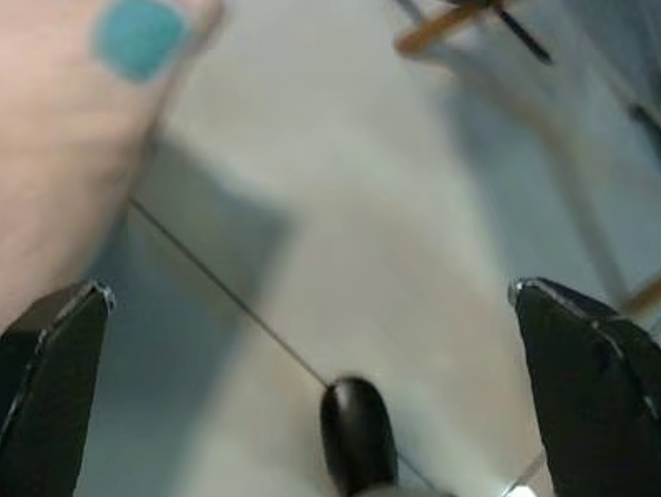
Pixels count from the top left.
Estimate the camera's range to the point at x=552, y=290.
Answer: Around 11.0 centimetres.
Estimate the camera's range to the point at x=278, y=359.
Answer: Around 69.6 centimetres.
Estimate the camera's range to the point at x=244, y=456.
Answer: Around 67.5 centimetres.
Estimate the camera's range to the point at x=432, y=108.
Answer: Around 80.5 centimetres.
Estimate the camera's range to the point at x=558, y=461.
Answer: Around 10.2 centimetres.
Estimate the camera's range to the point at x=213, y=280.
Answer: Around 71.4 centimetres.
